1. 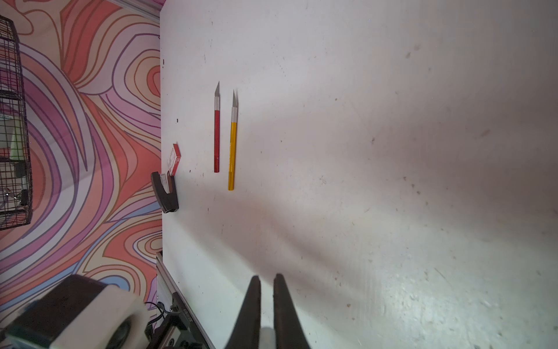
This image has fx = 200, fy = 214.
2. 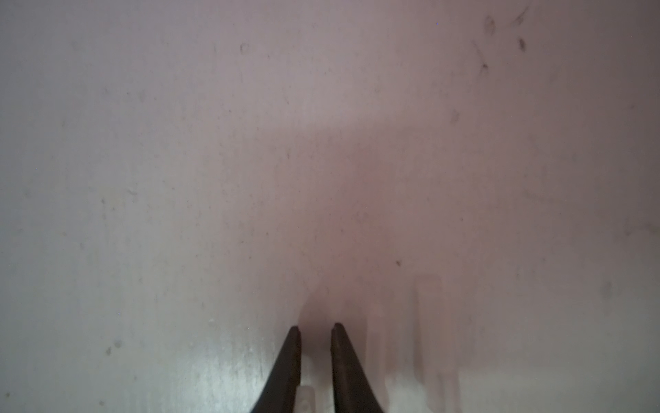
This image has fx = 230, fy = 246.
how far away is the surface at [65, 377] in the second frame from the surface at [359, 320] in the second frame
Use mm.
134
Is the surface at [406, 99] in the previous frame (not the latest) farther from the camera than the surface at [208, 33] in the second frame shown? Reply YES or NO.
YES
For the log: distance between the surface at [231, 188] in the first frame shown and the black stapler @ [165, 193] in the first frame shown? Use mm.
268
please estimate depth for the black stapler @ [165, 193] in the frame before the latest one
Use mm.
480
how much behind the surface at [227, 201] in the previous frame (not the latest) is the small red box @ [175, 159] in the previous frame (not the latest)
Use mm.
156
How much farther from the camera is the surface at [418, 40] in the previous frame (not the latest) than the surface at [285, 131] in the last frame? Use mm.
30
